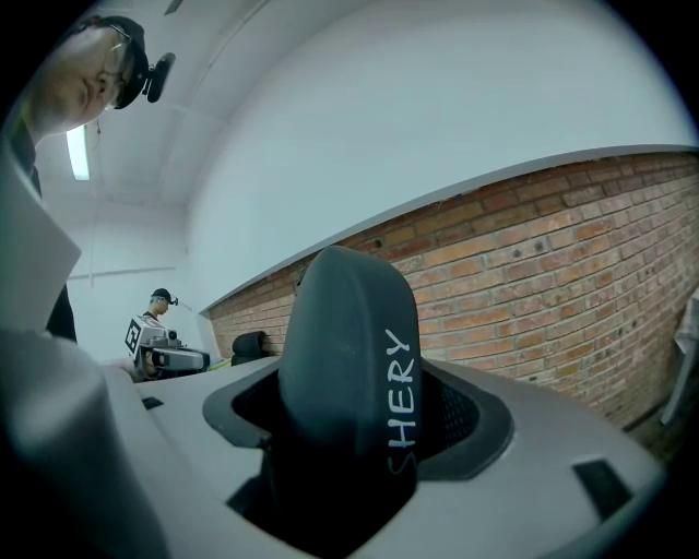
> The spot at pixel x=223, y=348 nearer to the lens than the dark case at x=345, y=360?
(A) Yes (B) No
B
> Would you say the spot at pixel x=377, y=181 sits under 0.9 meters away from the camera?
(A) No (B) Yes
B
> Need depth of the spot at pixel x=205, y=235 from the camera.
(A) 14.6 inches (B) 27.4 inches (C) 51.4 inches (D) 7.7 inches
C
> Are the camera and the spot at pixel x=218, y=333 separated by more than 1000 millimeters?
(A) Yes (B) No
A
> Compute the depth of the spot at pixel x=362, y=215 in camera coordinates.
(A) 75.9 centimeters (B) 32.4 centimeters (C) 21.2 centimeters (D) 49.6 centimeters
D
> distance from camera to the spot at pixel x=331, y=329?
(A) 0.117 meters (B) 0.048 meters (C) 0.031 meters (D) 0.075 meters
D
